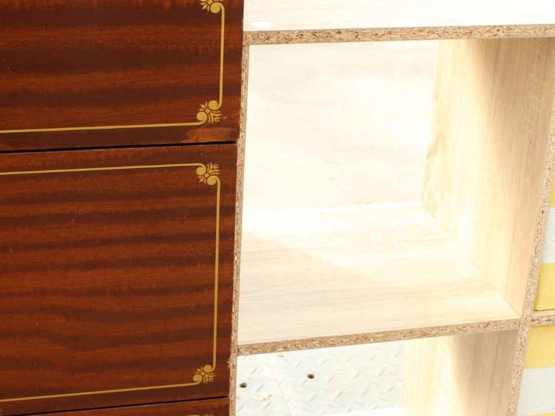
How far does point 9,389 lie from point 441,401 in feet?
2.68

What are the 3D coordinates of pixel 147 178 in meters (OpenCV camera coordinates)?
(-0.15, -0.03, 1.30)

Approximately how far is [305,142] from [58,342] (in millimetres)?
2066

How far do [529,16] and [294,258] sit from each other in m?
0.52

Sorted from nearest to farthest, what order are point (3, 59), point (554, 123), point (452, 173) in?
point (3, 59) → point (554, 123) → point (452, 173)

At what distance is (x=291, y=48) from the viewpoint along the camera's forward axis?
14.2 feet

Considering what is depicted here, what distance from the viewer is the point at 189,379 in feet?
4.66

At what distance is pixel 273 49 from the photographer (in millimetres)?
4285

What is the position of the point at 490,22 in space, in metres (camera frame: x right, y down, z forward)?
(0.26, -0.23, 1.39)

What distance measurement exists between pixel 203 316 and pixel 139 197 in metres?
0.18

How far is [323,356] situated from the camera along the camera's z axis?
7.65 feet

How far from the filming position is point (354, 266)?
5.60 ft

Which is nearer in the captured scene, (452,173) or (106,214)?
(106,214)

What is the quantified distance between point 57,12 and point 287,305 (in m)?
0.57

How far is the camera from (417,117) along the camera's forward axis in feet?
11.8

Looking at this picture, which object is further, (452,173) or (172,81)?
(452,173)

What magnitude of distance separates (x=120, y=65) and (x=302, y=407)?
1069mm

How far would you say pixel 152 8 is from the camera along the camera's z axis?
1218 millimetres

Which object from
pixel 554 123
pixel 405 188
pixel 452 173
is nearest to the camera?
pixel 554 123

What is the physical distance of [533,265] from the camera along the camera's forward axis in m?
1.55

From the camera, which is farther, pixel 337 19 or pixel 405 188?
pixel 405 188

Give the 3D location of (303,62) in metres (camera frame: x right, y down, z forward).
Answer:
(0.09, -0.52, 4.09)

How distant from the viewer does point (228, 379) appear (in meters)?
1.44
